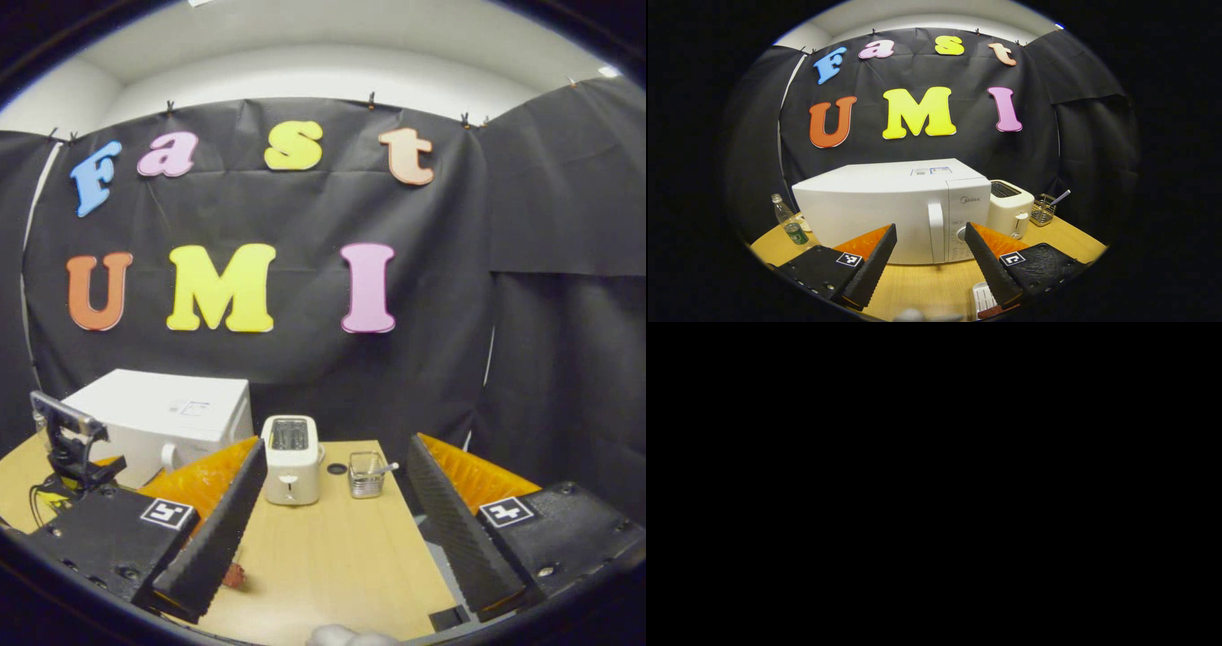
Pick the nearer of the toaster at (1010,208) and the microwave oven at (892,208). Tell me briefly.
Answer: The microwave oven, I think.
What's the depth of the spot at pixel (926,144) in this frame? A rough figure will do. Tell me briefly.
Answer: 26 in.
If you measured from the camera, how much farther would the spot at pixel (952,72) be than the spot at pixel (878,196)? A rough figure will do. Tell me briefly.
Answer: by 17 in
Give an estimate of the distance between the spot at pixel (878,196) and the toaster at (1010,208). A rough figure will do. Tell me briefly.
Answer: Around 10 in.
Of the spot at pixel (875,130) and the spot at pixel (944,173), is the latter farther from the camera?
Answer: no
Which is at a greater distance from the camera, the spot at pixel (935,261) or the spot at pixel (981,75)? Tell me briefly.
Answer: The spot at pixel (981,75) is the farther one.
